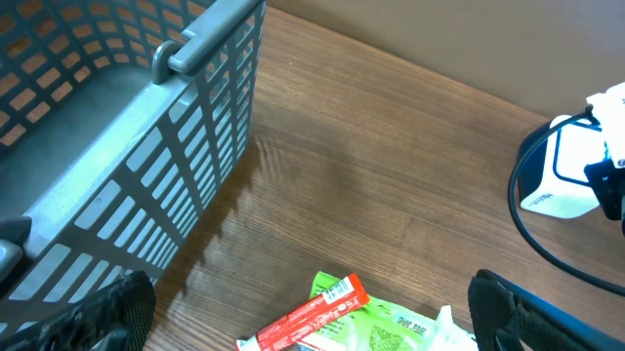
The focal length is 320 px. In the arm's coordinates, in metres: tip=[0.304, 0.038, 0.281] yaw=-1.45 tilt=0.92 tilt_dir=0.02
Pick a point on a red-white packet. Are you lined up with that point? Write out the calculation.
Red-white packet: at (344, 297)
Spot straight below the gripper: (279, 320)
Gap right in the image ~ 0.067 m
Gap up in the image ~ 0.022 m
Image right, in the arm's axes = (cos(yaw), sin(yaw)) = (cos(-1.45), sin(-1.45)) = (0.121, -0.993)
Image up, in the arm's axes = (-sin(yaw), cos(yaw)) = (0.993, 0.121)
Move = gap right * image right + gap up * image up = 0.067 * (0.121, -0.993) + 0.022 * (0.993, 0.121) = (0.030, -0.064) m
New position = tip + move = (0.304, 0.038) + (0.030, -0.064) = (0.334, -0.026) m
Length of the move = sqrt(0.030**2 + (-0.064)**2) = 0.071 m
Lined up (within 0.02 m)? 0.071 >= 0.02, so no
